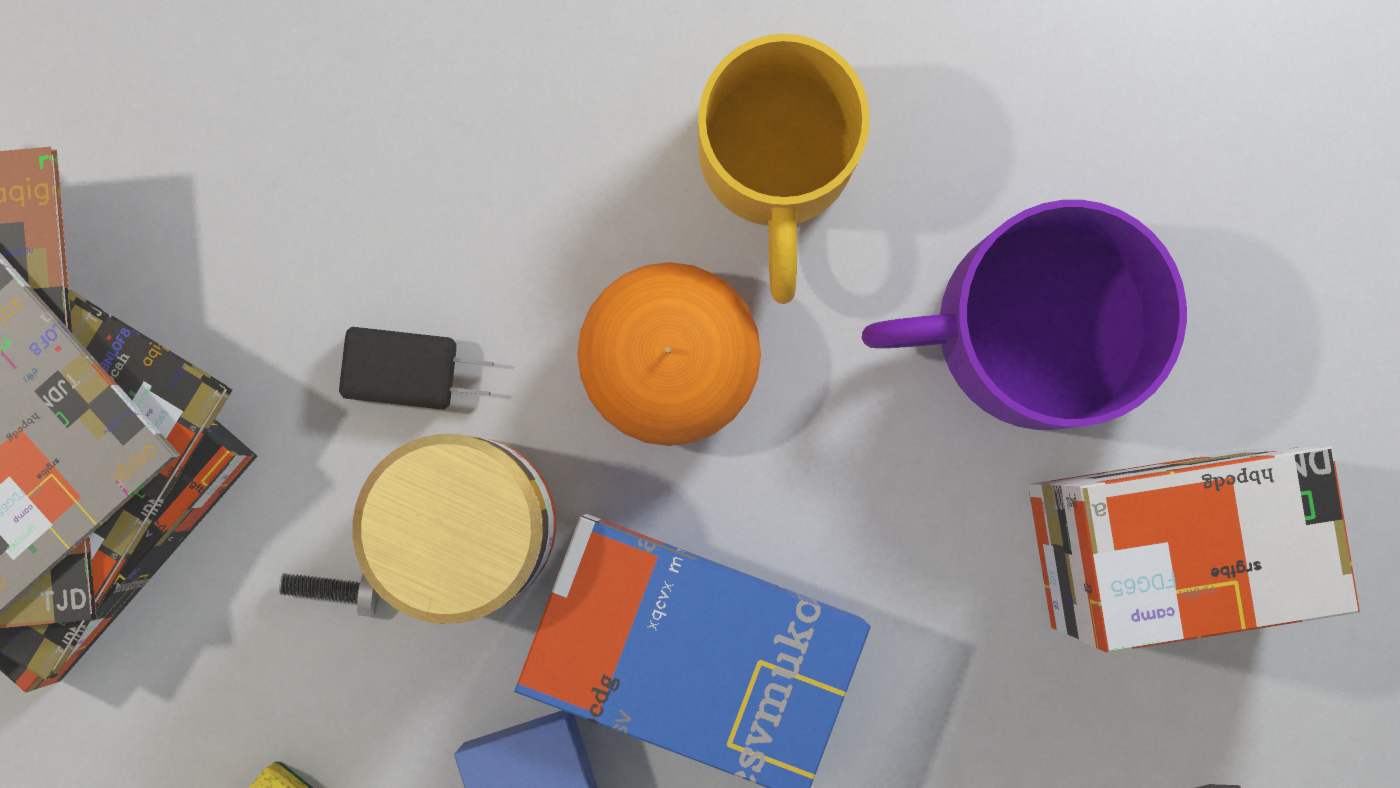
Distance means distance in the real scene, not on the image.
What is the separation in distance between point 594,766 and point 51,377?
284 millimetres

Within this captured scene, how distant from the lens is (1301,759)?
1.122 metres

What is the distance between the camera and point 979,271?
3.689 feet

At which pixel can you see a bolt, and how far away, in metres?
(332, 591), 1.110 metres

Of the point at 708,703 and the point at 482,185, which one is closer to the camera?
the point at 708,703

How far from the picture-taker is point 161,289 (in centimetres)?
112.8

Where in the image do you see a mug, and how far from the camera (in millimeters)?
[781,138], 1126 millimeters

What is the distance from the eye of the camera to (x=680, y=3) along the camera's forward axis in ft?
3.713

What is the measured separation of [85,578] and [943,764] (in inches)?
14.51

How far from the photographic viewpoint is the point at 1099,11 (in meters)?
1.132

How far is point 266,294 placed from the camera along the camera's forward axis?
1128 millimetres

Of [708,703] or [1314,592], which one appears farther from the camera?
[708,703]

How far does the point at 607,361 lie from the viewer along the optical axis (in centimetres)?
106.4

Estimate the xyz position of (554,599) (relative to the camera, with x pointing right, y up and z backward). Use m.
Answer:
(-0.059, -0.083, -1.055)

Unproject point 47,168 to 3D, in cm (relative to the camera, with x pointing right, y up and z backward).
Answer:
(-26.0, 9.0, -104.0)

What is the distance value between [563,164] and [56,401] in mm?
242

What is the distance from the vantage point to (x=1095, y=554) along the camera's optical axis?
0.970 metres

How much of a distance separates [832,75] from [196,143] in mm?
279
